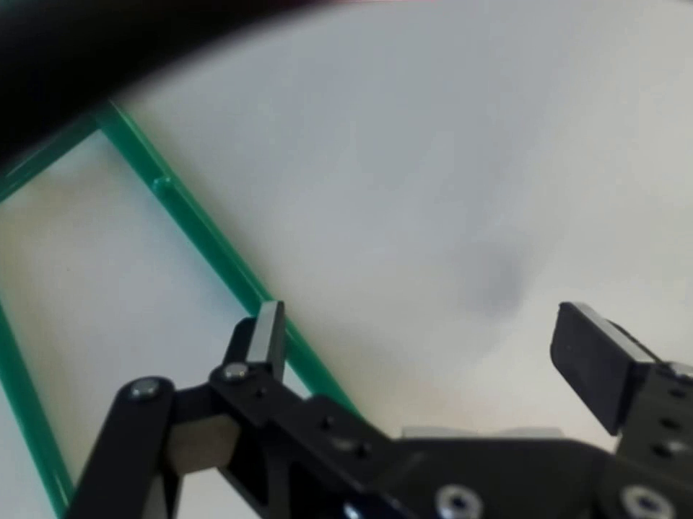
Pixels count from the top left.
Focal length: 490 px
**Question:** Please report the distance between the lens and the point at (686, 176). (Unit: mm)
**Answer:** 168 mm

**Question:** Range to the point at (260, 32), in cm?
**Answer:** 14.2 cm

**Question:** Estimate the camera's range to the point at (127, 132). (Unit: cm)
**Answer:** 14.4 cm

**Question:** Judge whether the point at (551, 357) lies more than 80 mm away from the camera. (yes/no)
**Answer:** yes

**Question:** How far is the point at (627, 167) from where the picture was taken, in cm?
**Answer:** 16.5 cm

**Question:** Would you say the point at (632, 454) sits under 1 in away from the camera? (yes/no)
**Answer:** no

